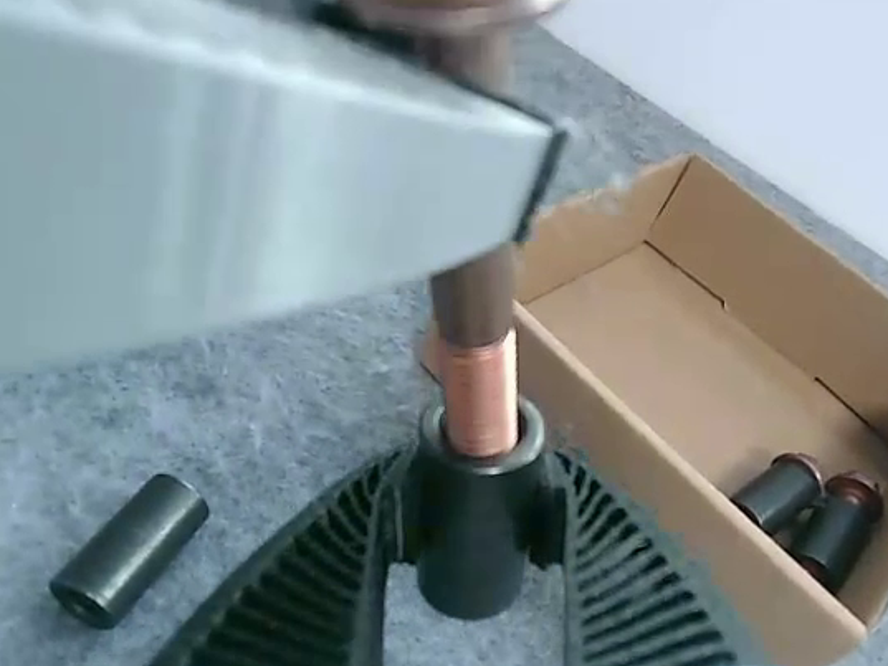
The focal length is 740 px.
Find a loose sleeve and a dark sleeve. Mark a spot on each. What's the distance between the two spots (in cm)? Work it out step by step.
Loose sleeve: pixel (128, 549), depth ~ 17.7 cm
Dark sleeve: pixel (468, 544), depth ~ 11.4 cm
Difference in the image plane ~ 8.7 cm
Depth difference = 17.7 - 11.4 = 6.3 cm
Distance = sqrt(difference in the image plane**2 + depth difference**2) = sqrt(8.7**2 + 6.3**2) = 10.7 cm
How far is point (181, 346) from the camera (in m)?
0.237
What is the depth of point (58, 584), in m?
0.169
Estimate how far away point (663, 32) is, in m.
0.461
